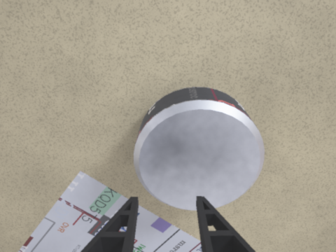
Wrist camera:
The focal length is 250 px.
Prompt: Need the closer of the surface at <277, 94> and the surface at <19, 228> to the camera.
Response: surface at <277, 94>

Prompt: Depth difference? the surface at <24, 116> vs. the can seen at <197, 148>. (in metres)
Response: 0.032

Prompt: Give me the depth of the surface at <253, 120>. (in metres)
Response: 0.181

